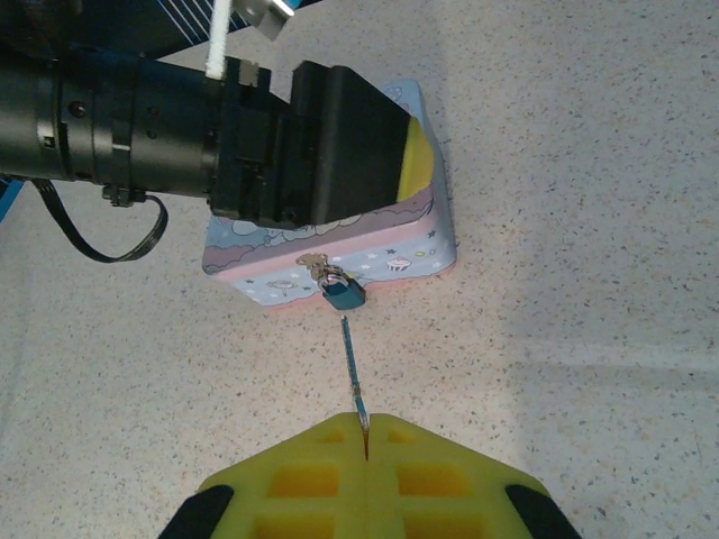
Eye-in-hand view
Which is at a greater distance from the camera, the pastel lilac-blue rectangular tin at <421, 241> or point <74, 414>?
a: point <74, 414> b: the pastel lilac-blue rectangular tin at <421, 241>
a

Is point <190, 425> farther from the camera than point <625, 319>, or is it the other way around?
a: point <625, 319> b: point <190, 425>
b

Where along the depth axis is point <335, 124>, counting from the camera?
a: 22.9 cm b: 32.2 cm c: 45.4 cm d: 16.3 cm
d

